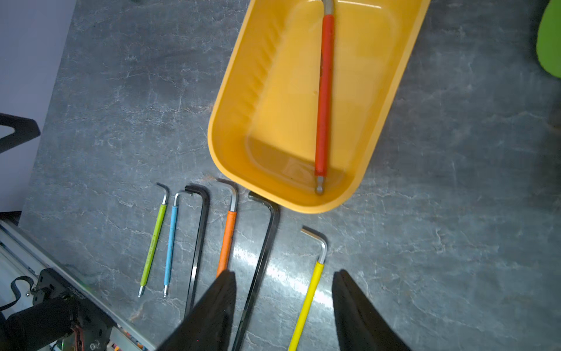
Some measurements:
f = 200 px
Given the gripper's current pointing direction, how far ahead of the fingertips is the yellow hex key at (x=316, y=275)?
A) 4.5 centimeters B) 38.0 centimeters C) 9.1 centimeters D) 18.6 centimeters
C
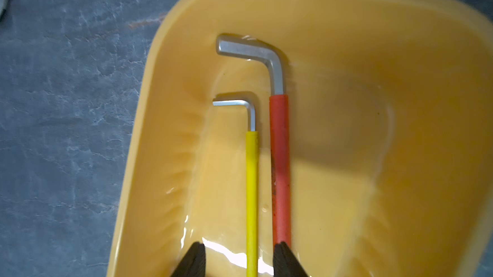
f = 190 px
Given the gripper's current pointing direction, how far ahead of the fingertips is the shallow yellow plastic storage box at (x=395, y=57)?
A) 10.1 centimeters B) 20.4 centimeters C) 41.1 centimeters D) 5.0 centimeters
D
